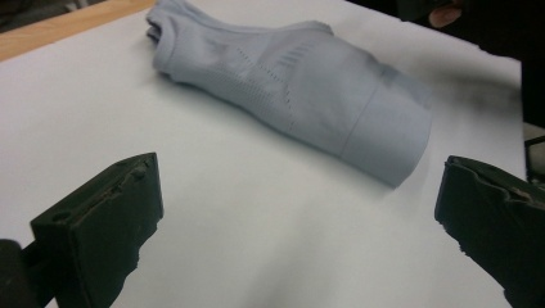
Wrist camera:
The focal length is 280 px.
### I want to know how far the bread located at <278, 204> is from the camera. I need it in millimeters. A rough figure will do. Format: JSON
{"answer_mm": null}

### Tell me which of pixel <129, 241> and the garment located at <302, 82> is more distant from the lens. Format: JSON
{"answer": "garment located at <302, 82>"}

